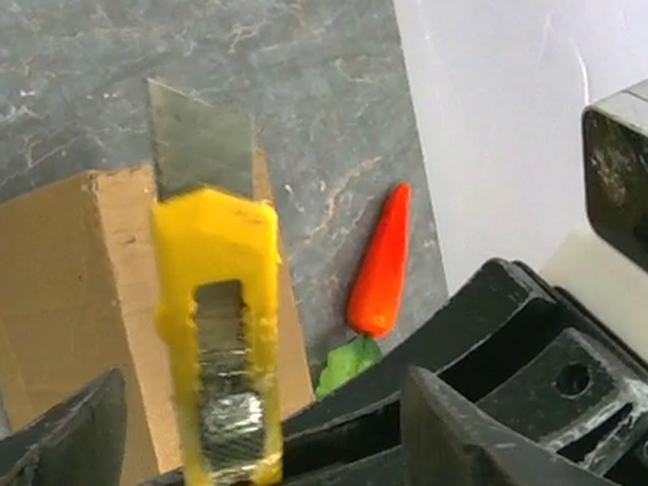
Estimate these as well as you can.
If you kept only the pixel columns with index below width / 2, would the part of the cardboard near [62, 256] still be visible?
Yes
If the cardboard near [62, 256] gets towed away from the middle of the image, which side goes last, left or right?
Right
